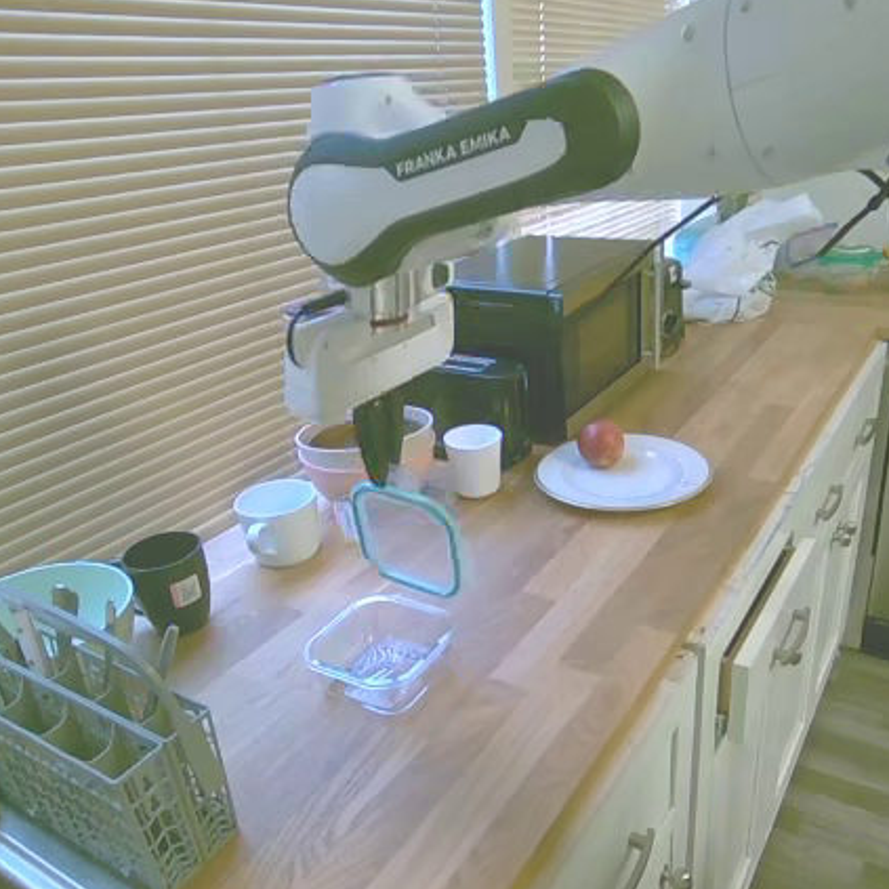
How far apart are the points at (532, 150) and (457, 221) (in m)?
0.07
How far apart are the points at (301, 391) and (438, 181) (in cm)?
24.0
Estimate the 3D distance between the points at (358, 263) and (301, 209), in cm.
5.1
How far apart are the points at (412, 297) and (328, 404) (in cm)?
11.6
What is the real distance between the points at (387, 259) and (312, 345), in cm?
14.1
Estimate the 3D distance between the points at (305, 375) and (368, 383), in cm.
7.0
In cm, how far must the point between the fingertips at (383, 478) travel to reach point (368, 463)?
2.3
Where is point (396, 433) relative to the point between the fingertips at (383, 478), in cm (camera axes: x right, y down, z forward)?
1.5, -4.2, -2.0
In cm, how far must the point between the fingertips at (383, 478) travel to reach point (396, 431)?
5.0
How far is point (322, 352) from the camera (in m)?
0.66
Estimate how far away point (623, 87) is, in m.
0.44
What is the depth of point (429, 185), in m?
0.50
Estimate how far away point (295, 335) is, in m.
0.65
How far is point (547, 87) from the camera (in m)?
0.45
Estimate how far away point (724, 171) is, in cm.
46.1
